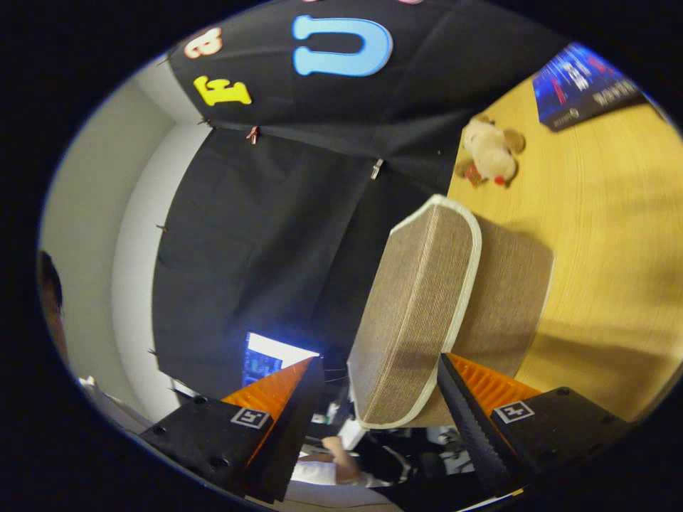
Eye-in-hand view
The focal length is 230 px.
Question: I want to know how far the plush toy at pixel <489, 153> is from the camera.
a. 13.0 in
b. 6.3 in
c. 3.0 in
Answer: a.

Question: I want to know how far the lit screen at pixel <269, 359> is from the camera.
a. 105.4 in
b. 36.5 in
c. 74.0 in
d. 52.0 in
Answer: b.

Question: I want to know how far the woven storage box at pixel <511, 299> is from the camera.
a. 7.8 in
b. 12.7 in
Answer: a.

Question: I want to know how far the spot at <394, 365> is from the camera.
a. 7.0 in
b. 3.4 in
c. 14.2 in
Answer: a.

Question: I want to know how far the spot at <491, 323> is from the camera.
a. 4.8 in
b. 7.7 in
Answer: b.

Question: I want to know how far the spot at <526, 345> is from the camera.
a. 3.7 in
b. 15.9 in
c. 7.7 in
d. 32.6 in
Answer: c.

